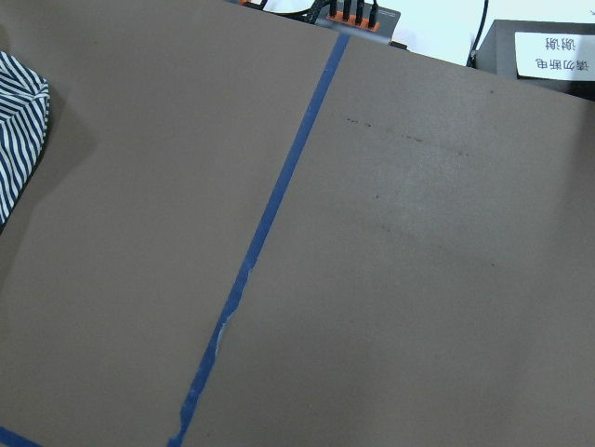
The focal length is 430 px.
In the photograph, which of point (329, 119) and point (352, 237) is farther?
point (329, 119)

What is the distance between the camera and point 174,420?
12.32 inches

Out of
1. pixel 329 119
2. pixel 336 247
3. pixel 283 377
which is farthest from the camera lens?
pixel 329 119

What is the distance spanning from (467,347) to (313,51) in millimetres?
276

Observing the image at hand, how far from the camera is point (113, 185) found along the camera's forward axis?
1.193ft

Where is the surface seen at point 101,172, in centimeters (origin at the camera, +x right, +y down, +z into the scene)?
(-16.8, -4.2, 36.8)

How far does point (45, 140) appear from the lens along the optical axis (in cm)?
38.0

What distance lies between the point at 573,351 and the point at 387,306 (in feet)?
0.44

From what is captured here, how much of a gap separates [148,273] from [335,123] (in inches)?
7.75

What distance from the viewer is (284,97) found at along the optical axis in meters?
0.37

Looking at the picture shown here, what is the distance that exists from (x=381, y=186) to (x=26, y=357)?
1.011ft

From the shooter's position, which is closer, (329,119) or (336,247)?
(336,247)

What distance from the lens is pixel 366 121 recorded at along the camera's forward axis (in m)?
0.36

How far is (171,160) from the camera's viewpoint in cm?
36.6

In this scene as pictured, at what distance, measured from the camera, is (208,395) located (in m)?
0.32

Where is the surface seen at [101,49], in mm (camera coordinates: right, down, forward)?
(-183, -160, 399)

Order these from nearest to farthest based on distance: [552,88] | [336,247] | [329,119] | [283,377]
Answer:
[283,377], [336,247], [329,119], [552,88]

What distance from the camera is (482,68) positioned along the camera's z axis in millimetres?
444

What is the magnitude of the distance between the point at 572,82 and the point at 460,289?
0.23 m

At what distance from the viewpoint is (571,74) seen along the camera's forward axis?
39.6 cm

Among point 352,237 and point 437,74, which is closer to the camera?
point 352,237

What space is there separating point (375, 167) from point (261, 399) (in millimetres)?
200

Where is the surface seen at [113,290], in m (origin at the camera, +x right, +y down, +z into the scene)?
(-0.146, 0.054, 0.340)
